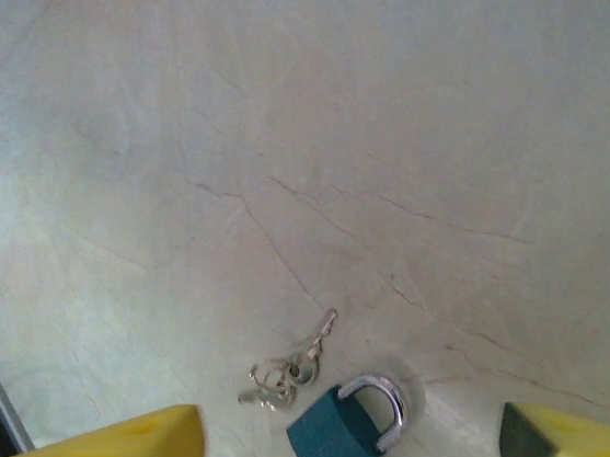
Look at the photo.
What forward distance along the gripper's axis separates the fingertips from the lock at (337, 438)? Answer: 2.2 cm
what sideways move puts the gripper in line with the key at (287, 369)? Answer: left by 2.1 cm
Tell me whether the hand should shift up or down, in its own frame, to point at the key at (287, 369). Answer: down
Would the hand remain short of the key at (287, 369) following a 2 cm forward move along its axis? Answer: yes
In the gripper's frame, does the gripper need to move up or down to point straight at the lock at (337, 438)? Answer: down
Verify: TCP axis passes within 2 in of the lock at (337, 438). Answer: yes
